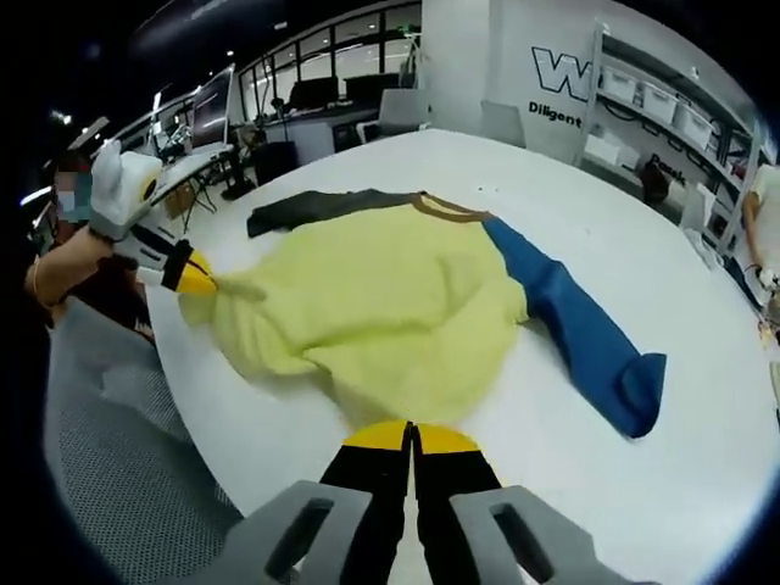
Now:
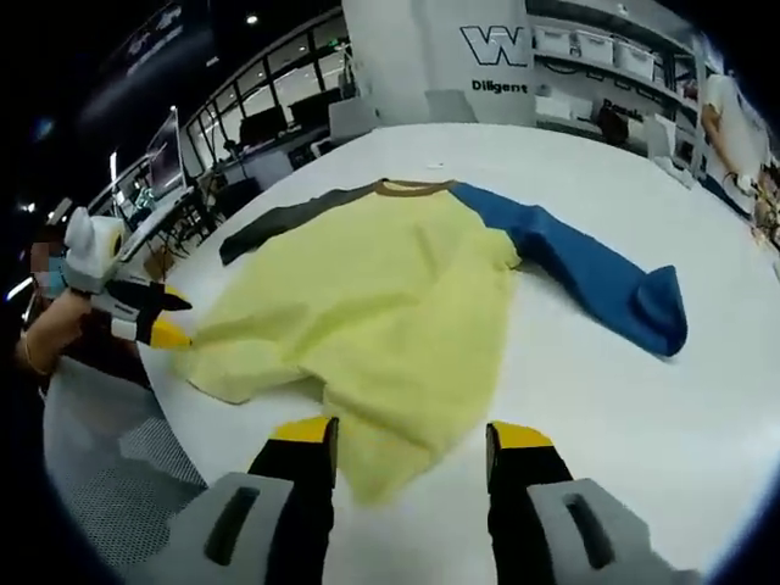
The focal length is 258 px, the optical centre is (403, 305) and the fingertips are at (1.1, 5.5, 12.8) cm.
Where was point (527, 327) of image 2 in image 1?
[516, 382]
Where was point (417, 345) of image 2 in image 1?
[419, 375]
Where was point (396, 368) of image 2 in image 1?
[396, 391]
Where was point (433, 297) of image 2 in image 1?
[443, 333]
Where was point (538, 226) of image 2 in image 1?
[553, 284]
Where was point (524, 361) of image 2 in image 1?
[506, 412]
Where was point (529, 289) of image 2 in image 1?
[529, 347]
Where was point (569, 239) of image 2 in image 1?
[579, 304]
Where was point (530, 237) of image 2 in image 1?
[543, 295]
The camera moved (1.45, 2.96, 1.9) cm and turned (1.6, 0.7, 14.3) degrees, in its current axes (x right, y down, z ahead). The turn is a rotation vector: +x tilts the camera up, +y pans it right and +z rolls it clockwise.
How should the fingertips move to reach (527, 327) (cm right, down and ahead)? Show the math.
In image 1: (516, 382)
Lens distortion: too large to triangulate
Estimated depth ≈ 18.3 cm
Right of the camera ≈ 9.5 cm
Down from the camera ≈ 1.7 cm
From the fingertips = (right, down, depth) - fingertips = (9.5, 1.7, 18.3) - (1.1, 5.5, 12.8) = (8.4, -3.8, 5.5) cm
Between the fingers? no
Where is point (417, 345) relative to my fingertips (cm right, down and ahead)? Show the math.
In image 1: (419, 375)
Lens distortion: too large to triangulate
Estimated depth ≈ 18.8 cm
Right of the camera = (x - centre x) · depth / focal length = (417 - 403) · 18.8 / 258 = 1.0 cm
Down from the camera = (y - centre y) · depth / focal length = (345 - 305) · 18.8 / 258 = 2.9 cm
From the fingertips = (right, down, depth) - fingertips = (1.0, 2.9, 18.8) - (1.1, 5.5, 12.8) = (-0.1, -2.6, 6.0) cm
Between the fingers? no
